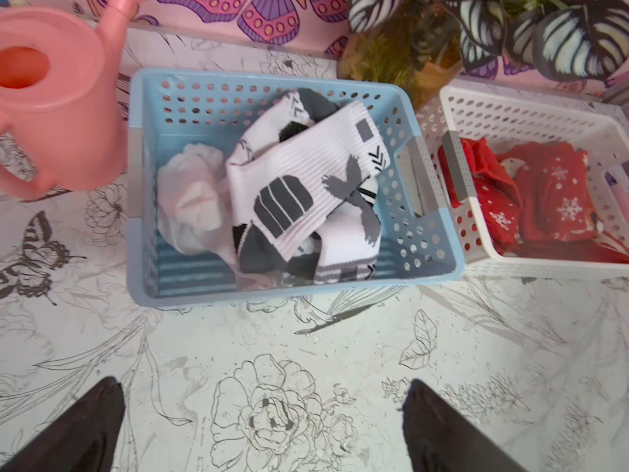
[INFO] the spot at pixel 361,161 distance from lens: 0.341 m
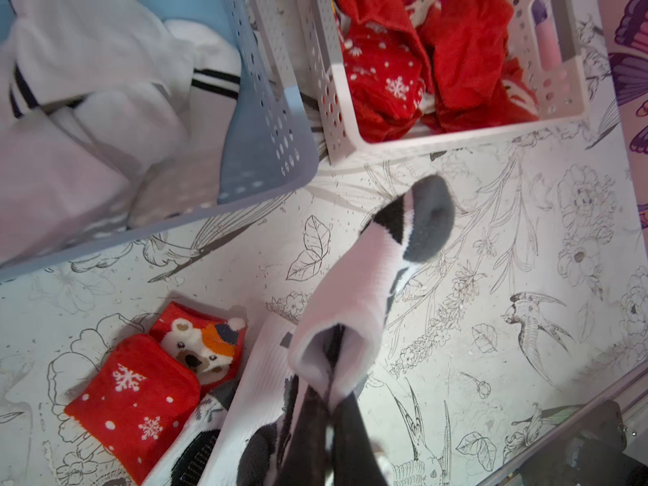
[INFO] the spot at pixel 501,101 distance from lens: 0.292 m
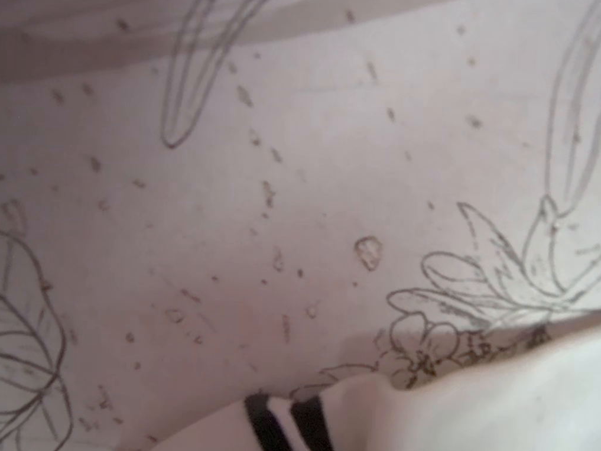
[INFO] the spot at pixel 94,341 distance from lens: 0.090 m
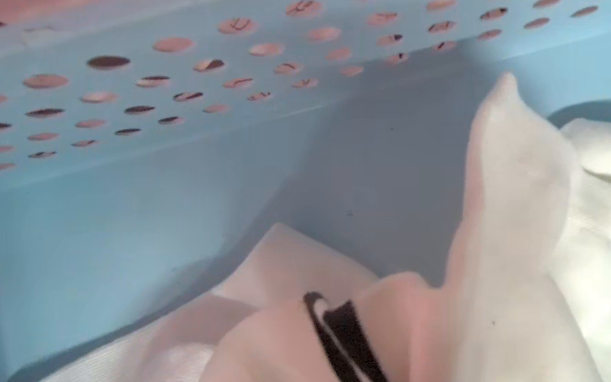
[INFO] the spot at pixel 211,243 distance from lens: 0.180 m
